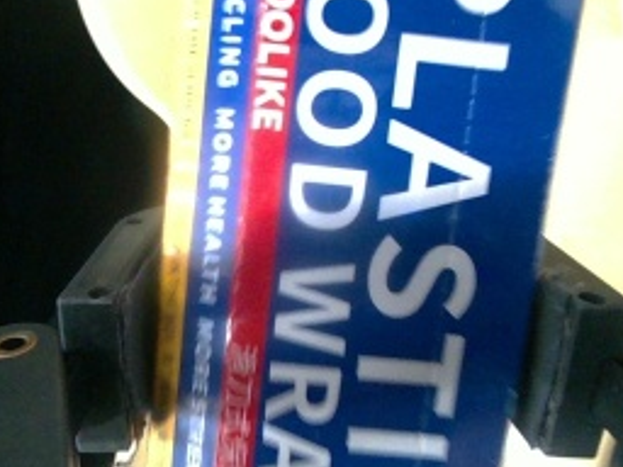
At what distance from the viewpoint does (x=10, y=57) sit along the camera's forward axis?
686 millimetres

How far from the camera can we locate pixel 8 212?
0.726 meters

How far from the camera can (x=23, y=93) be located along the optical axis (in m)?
0.702

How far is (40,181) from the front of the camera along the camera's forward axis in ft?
2.416
